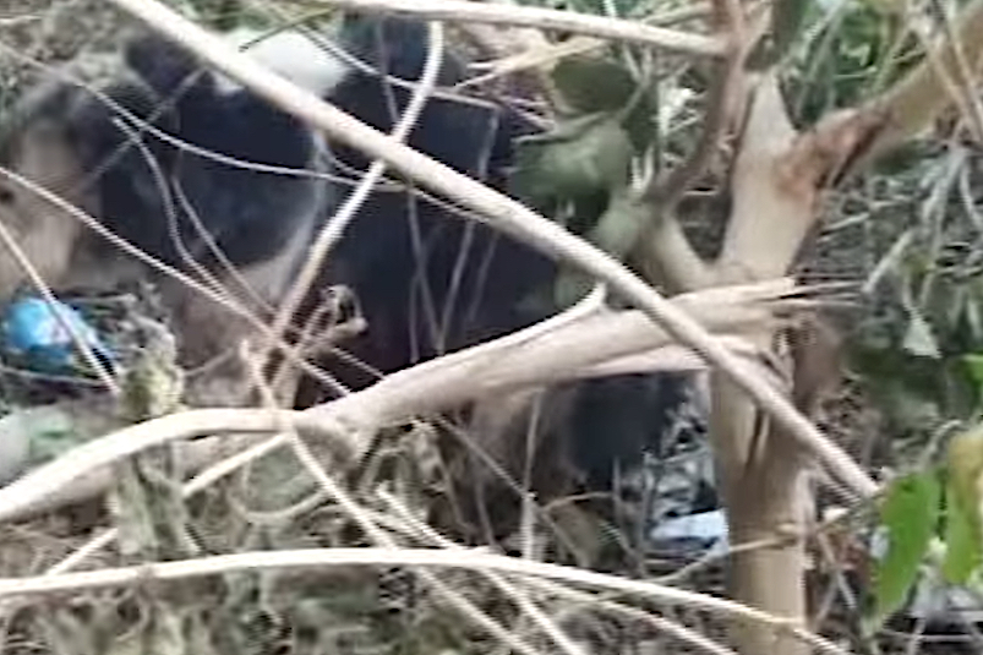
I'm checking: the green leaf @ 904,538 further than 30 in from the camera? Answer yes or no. yes
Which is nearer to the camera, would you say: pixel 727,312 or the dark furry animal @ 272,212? pixel 727,312
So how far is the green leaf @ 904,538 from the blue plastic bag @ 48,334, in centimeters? 73.8 cm
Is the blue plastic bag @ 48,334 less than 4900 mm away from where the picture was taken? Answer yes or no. yes
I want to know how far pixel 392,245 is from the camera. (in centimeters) 241.0 cm
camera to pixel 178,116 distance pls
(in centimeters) 246.8 cm
